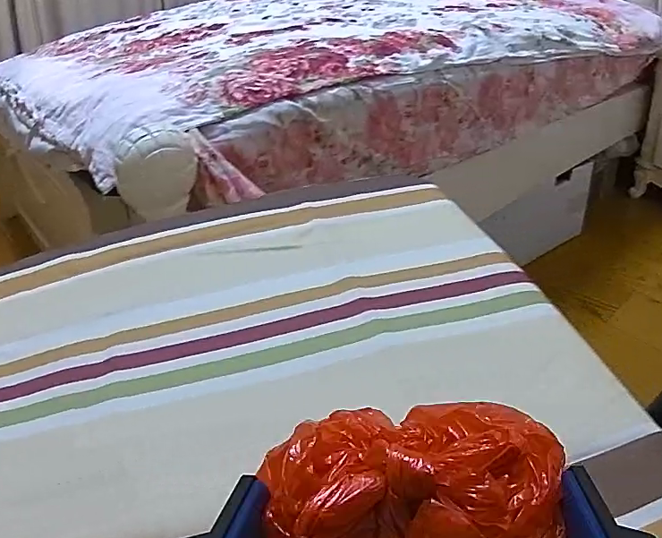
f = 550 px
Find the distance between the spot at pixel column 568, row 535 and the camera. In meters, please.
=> 0.089 meters
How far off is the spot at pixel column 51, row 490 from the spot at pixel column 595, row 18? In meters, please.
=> 1.585 meters
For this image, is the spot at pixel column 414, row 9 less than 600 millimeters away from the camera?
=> no
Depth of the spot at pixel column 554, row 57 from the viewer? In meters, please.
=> 1.058 meters
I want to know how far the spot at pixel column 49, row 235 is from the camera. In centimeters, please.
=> 141.8 centimeters
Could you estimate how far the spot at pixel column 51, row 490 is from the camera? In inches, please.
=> 8.0 inches
